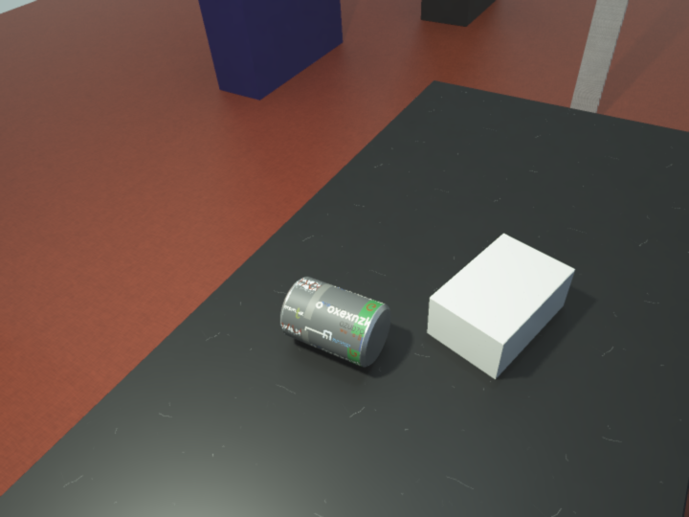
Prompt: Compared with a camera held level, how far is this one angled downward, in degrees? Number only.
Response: 44

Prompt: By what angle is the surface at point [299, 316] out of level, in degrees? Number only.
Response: 51

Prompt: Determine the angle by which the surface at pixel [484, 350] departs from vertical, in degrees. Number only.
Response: 0

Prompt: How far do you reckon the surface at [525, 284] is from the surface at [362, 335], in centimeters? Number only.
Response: 19.7

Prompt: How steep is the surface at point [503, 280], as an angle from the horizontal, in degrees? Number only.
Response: 0

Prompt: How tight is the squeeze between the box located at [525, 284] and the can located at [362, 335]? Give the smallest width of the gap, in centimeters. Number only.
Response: 4.4

